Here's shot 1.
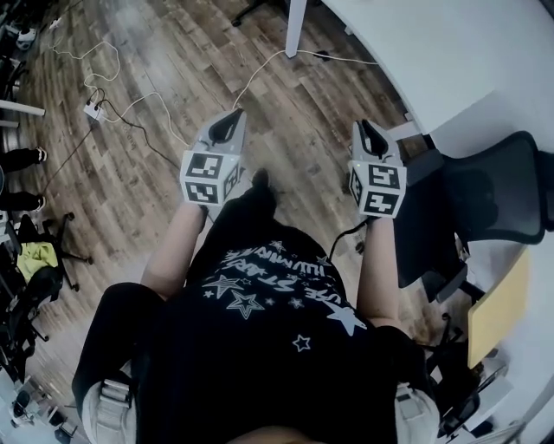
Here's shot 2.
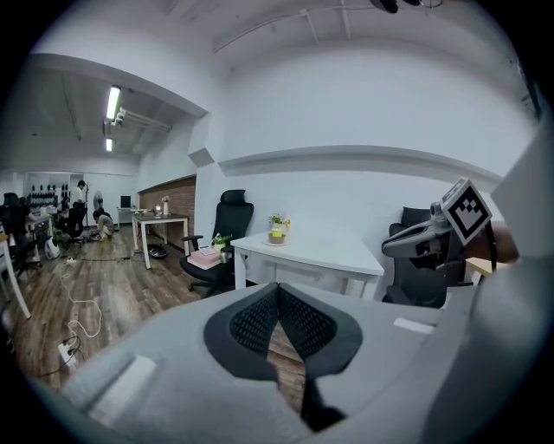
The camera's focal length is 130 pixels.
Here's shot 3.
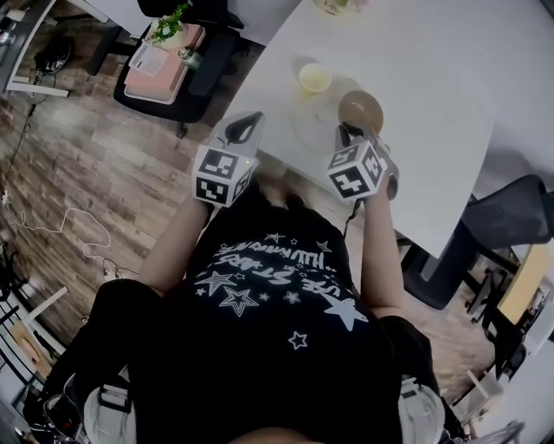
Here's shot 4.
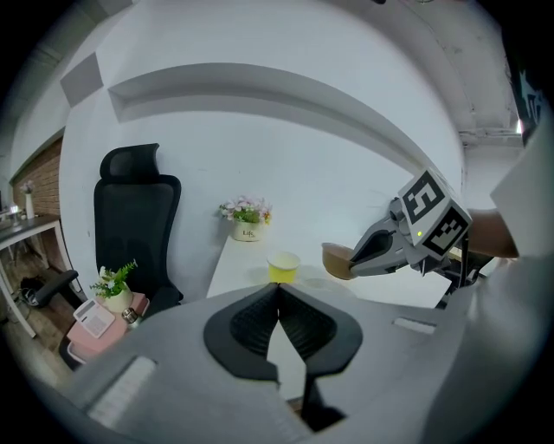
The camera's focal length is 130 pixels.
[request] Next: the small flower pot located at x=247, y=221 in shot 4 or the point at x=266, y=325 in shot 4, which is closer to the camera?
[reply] The point at x=266, y=325 in shot 4.
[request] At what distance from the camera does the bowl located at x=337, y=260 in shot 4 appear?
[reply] 22.8 centimetres.
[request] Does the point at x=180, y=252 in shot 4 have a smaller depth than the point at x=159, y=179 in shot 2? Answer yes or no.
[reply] Yes.
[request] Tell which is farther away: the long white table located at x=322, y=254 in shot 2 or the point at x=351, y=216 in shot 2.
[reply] The point at x=351, y=216 in shot 2.
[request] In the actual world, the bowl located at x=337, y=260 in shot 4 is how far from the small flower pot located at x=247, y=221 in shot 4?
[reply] 37.2 centimetres.
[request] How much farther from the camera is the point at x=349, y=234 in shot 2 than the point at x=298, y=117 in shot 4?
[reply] 45.6 centimetres.
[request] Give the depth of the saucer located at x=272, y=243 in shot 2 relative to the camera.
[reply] 77.4 centimetres.
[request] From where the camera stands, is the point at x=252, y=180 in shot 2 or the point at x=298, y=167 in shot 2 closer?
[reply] The point at x=298, y=167 in shot 2.
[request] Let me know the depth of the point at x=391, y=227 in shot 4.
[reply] 17.4 centimetres.
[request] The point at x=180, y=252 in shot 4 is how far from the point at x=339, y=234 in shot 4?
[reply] 89.7 centimetres.
